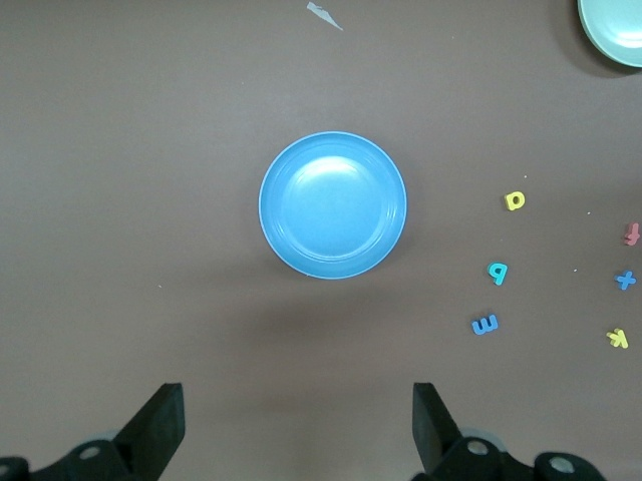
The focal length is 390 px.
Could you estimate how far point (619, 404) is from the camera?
620 mm

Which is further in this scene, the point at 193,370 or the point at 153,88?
the point at 193,370

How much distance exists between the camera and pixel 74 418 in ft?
1.889

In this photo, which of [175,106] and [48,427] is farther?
[48,427]

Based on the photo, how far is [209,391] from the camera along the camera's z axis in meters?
0.579

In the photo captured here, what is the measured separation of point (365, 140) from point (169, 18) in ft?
0.969

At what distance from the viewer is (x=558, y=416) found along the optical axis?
618mm

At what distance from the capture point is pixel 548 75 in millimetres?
529

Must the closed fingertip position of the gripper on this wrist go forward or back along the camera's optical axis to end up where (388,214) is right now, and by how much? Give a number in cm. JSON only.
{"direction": "forward", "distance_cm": 37.2}

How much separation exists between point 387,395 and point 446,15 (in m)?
0.545

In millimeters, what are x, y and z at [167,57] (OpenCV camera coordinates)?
(-203, -243, 499)

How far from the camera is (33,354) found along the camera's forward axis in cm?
55.6

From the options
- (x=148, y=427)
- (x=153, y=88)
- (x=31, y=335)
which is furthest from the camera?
(x=31, y=335)

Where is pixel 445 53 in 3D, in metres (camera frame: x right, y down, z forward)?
(0.163, -0.256, 0.517)

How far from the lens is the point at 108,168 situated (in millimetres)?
519

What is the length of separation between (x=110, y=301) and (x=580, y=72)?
72.9cm

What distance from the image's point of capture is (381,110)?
525mm

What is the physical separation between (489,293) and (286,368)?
32.2 cm

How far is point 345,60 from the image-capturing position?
1.680 feet

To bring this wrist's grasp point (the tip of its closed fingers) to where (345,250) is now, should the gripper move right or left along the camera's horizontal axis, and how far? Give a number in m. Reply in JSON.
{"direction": "right", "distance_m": 0.040}

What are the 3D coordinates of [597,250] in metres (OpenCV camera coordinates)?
(0.407, 0.008, 0.574)

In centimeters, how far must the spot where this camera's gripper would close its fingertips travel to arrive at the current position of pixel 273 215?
38.1

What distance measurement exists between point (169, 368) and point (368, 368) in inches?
11.66

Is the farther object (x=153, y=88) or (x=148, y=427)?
(x=153, y=88)

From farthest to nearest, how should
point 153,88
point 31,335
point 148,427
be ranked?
point 31,335
point 153,88
point 148,427

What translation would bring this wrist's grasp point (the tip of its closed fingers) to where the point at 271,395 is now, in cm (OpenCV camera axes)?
(-6.9, 16.5, 42.1)

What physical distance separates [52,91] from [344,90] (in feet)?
1.245
